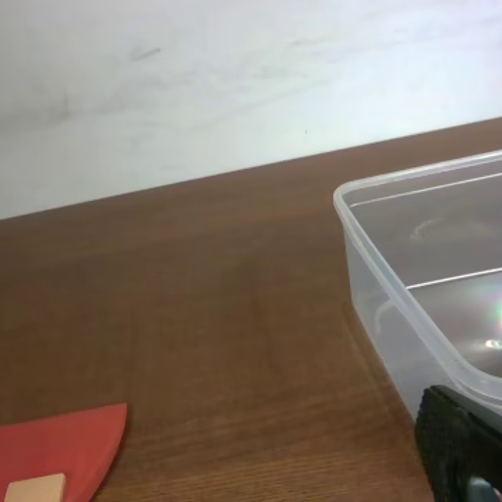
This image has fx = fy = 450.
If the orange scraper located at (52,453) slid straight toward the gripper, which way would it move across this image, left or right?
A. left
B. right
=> B. right
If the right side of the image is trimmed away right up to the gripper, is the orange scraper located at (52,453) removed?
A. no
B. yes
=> A. no
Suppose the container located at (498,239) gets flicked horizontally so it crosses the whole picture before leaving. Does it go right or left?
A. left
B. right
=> A. left
